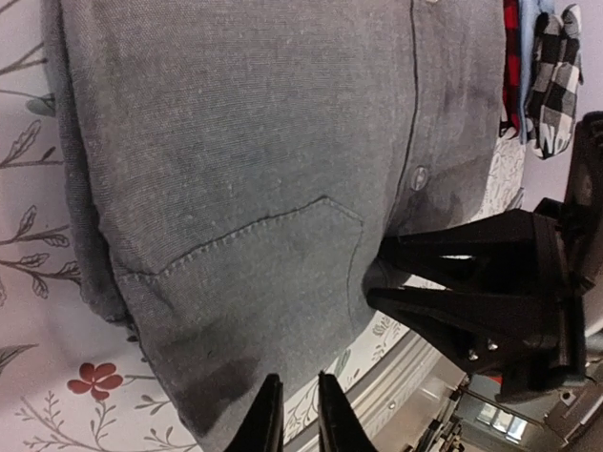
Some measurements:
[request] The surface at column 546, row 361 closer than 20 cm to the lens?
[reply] yes
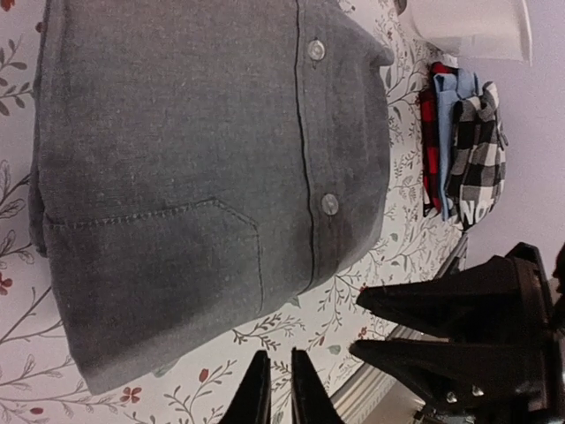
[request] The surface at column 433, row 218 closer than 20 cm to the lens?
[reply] no
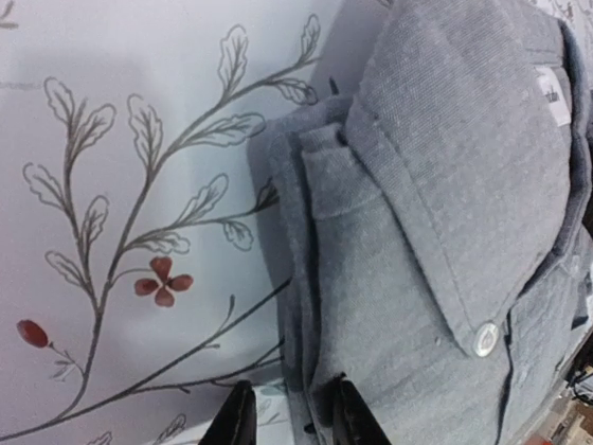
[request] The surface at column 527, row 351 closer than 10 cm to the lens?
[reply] no
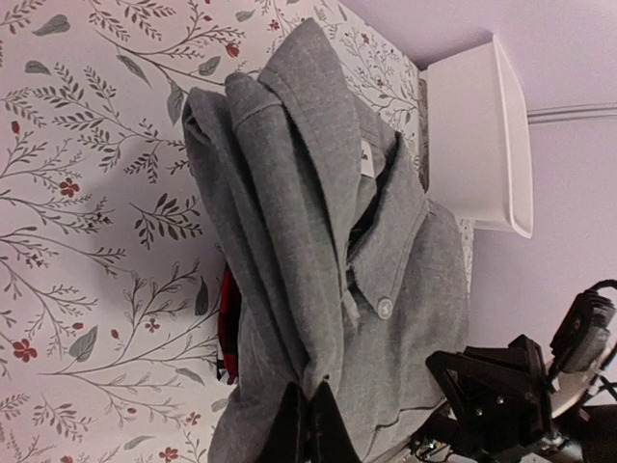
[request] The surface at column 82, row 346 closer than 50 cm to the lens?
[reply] yes
